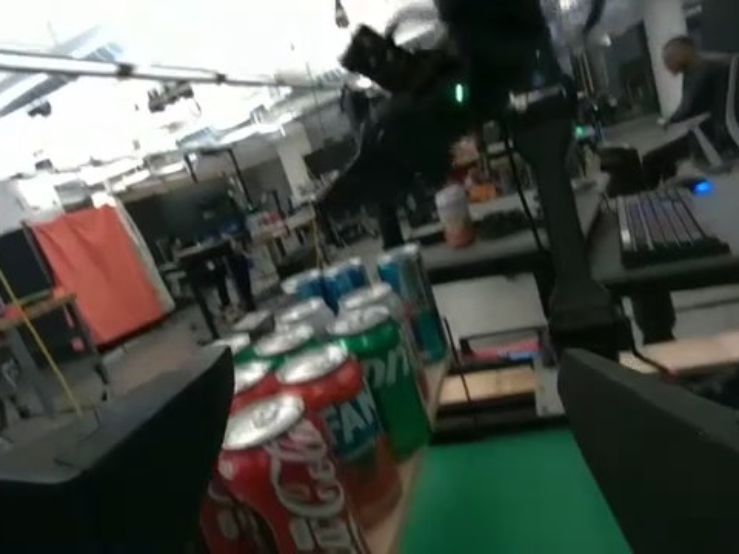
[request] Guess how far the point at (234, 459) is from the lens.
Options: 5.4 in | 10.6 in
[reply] 10.6 in
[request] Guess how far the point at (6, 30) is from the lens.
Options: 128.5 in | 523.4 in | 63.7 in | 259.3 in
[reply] 128.5 in
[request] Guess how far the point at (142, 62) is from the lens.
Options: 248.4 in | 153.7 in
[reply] 153.7 in
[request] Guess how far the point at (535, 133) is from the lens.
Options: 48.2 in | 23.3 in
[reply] 23.3 in
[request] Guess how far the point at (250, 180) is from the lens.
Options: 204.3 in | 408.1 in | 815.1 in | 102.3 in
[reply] 204.3 in
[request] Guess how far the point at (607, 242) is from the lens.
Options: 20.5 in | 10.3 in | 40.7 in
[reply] 40.7 in
